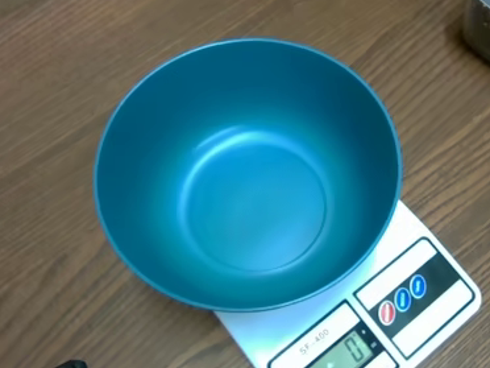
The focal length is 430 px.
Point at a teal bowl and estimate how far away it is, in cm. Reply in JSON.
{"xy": [248, 165], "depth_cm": 30.4}
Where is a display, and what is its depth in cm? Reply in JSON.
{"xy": [345, 358], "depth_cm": 27.5}
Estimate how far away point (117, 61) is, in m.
0.385
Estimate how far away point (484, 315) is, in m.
0.303
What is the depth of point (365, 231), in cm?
25.1
